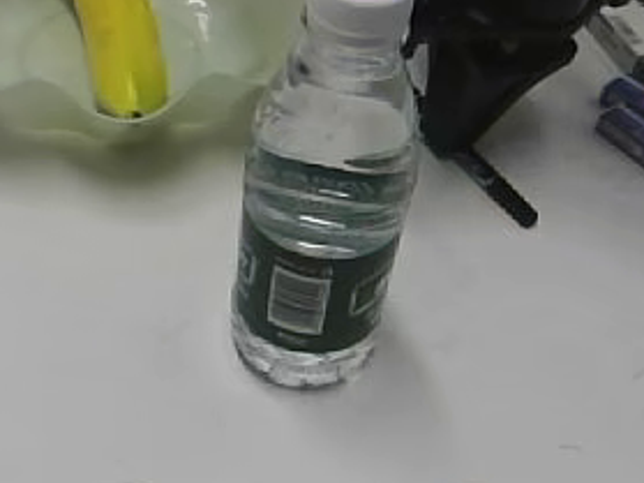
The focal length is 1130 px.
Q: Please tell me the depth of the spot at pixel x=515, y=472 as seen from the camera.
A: About 0.42 meters
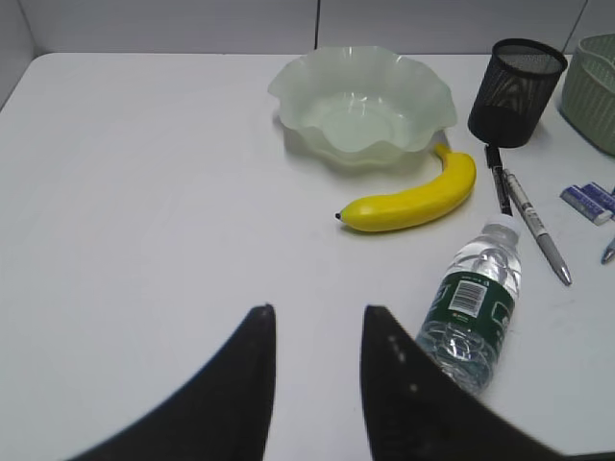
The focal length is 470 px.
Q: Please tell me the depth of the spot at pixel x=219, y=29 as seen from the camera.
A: About 0.67 meters
